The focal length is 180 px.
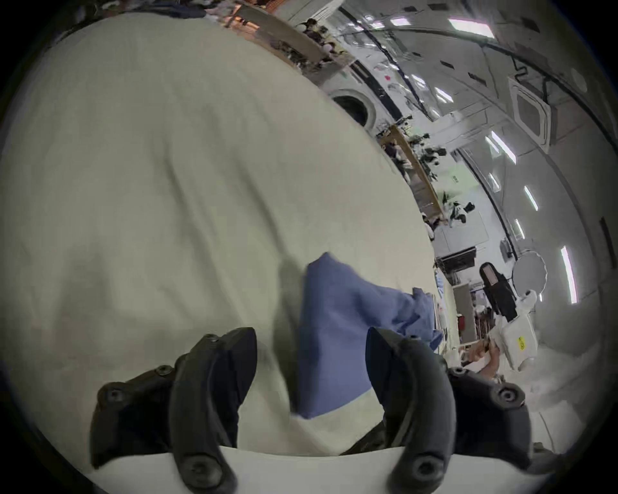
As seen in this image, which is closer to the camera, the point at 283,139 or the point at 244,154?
the point at 244,154

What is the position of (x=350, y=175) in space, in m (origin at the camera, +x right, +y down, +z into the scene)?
(0.089, -0.157, 0.370)

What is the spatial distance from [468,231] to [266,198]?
5219 millimetres

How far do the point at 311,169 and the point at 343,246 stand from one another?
4.97 inches

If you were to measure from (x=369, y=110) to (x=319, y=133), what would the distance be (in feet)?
3.650

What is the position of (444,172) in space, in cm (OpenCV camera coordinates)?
(400.0, -223.2, 415.9)

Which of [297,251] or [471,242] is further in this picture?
[471,242]

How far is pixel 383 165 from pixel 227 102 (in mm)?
708

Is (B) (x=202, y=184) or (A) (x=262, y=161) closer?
(B) (x=202, y=184)

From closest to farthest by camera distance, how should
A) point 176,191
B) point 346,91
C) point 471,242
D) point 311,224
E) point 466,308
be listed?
point 176,191, point 311,224, point 346,91, point 466,308, point 471,242

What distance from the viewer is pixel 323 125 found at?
1.258ft

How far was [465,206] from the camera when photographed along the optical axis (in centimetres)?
306.5

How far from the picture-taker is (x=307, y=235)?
20.5 centimetres

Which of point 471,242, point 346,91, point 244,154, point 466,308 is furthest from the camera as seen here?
point 471,242

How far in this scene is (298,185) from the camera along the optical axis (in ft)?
0.740

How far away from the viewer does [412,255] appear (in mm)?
535

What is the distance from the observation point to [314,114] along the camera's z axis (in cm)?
38.1

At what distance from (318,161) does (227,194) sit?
0.197 m

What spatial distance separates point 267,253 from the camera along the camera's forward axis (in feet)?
0.520

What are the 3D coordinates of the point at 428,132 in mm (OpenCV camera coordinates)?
(4155, -4000, 4654)

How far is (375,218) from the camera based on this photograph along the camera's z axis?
0.381m

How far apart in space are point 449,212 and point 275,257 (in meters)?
4.417

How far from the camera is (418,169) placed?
4.763 ft
